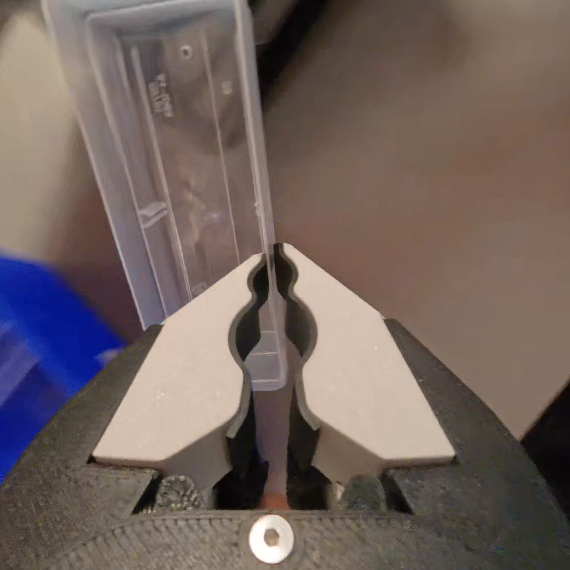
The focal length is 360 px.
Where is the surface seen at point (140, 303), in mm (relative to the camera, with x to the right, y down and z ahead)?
(-64, 9, 157)

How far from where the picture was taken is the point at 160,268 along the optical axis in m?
0.163

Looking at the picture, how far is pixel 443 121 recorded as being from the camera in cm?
28.1

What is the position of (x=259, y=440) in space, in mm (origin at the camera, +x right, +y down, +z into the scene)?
(-22, 128, 293)

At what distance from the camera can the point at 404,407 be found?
0.243 ft

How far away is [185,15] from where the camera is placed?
131 mm

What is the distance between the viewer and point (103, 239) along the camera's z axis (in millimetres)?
322

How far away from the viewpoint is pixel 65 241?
1.075 ft

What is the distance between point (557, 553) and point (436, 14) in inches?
13.47

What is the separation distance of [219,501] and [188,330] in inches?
9.33

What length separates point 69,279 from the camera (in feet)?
1.067

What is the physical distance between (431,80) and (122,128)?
0.241 meters

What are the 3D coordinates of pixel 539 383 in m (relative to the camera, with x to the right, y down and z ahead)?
(0.179, 0.071, 0.265)

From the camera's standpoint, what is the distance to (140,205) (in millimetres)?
160

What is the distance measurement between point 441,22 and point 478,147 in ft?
0.326

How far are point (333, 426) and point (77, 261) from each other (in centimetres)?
32.7

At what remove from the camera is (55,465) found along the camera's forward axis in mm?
61
